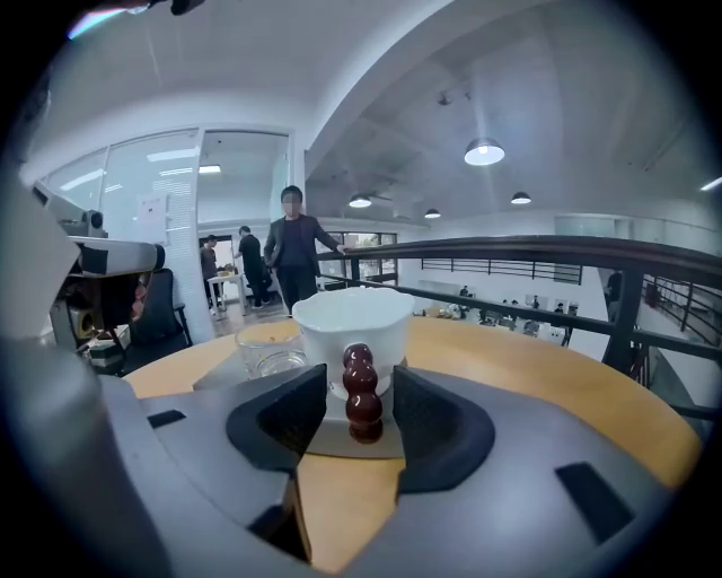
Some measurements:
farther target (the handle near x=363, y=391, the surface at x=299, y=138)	surface at x=299, y=138
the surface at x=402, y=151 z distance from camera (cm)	315.1
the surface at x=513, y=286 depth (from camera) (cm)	416.7
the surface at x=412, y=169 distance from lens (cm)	382.9
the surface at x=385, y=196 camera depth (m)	4.153
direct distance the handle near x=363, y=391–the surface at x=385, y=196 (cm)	476.8
